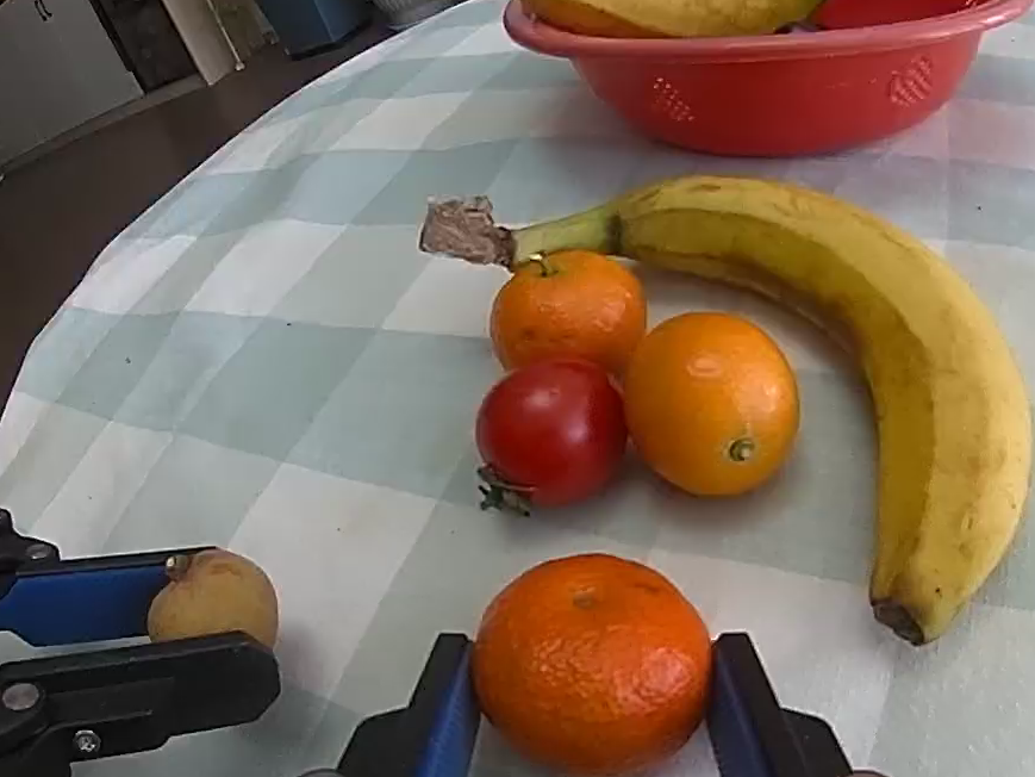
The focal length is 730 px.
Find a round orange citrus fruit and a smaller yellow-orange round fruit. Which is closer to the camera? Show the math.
Round orange citrus fruit: at (590, 660), depth ≈ 10.2 cm
Smaller yellow-orange round fruit: at (709, 386), depth ≈ 13.1 cm
Comparison: 10.2 < 13.1
Closer: round orange citrus fruit
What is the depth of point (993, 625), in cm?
11.7
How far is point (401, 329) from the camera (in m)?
0.21
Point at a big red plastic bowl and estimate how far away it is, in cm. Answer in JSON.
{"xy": [901, 31], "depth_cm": 15.2}
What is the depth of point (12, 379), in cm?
145.7
